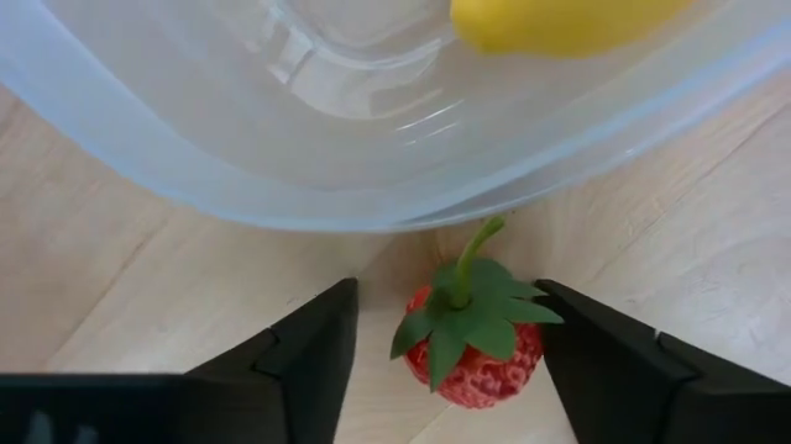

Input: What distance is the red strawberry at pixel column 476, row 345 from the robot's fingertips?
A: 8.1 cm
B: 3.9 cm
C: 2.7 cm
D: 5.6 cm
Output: C
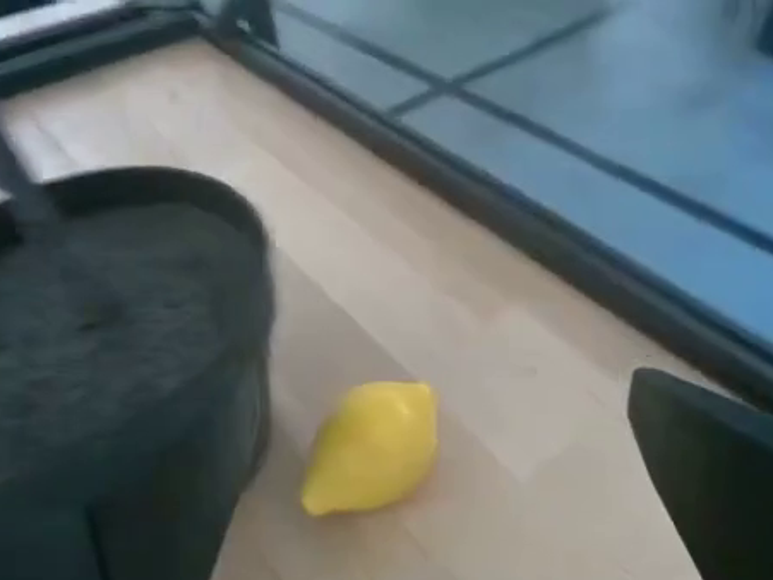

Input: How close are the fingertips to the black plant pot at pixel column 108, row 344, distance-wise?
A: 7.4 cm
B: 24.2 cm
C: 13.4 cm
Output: C
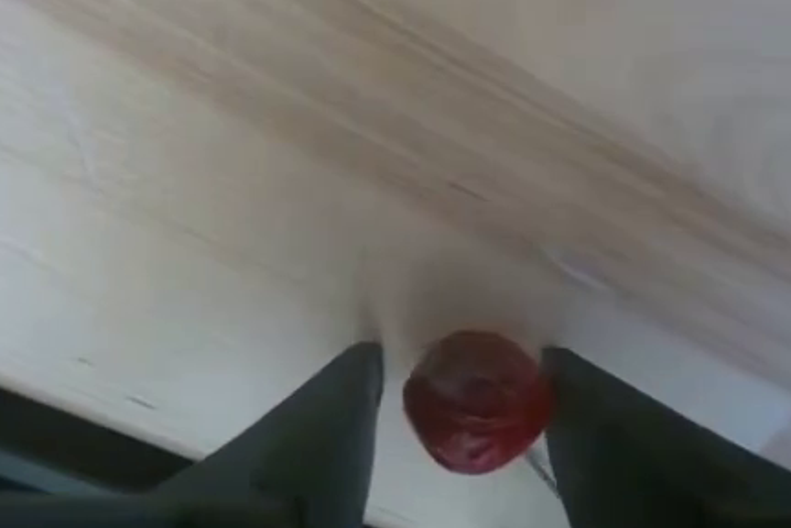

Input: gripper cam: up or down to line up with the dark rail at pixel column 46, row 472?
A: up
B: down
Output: B
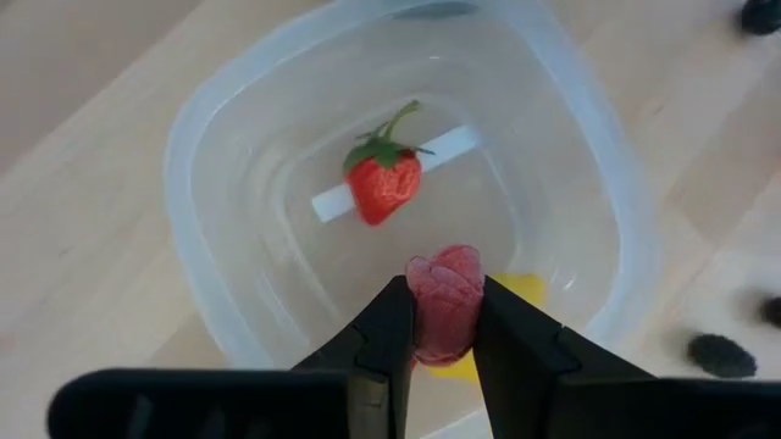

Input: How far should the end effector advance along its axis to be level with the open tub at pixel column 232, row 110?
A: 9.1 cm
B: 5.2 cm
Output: A
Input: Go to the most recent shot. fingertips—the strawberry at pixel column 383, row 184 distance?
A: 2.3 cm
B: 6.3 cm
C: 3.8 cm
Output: B
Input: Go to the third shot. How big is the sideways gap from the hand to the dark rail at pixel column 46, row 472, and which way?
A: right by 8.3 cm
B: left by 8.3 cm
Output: B
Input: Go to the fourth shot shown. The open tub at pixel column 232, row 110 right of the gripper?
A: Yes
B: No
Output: B
